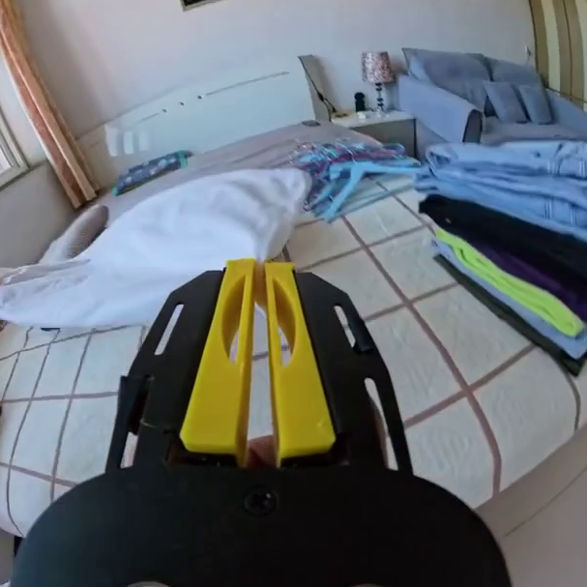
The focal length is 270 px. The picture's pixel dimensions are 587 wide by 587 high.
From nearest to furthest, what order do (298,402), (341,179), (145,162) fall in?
(298,402)
(341,179)
(145,162)

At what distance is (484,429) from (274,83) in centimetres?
243.2

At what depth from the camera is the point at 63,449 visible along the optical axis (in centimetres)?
37.5

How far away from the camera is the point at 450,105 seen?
138.1 centimetres

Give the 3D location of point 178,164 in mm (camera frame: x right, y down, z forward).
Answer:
(-836, -963, 1765)

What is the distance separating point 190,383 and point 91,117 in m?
2.667

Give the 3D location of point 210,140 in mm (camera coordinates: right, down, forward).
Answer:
(-664, -1269, 1969)

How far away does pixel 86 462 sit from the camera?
0.356 meters

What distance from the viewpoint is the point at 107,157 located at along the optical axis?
1.807 m

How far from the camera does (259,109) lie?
1906 mm

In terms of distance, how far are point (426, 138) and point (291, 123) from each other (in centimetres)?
110.4

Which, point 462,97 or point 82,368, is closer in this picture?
point 82,368

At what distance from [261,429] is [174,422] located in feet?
1.171

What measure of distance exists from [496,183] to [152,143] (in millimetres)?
2374

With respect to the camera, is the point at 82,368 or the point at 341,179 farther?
the point at 341,179

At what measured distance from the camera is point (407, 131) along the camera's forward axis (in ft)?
6.167

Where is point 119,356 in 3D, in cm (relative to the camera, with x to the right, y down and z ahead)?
(-41.6, 15.1, 55.5)

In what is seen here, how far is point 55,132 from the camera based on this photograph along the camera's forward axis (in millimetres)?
1302

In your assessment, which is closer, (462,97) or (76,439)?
(76,439)

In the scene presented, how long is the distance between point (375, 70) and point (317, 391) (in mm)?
2540

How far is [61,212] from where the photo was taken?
1540mm

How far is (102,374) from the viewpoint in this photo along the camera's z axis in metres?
0.516

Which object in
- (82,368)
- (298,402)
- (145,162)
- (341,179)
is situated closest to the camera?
(298,402)
